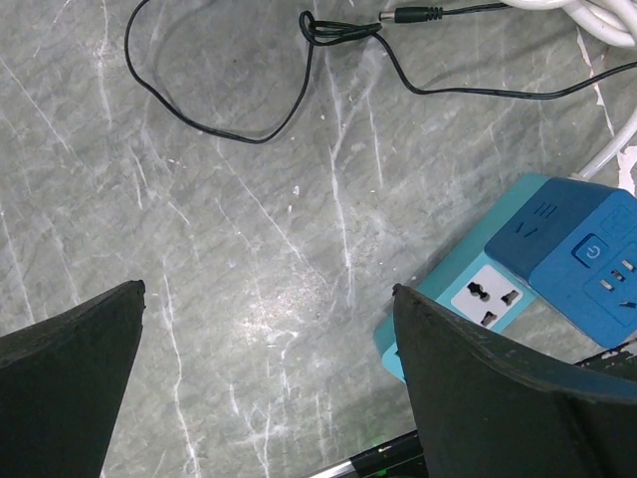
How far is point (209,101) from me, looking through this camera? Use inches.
10.5in.
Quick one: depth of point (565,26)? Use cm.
26.6cm.
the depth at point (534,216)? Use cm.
24.3cm.
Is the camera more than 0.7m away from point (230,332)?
No.
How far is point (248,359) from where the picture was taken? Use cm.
31.8cm.
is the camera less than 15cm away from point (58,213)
No.
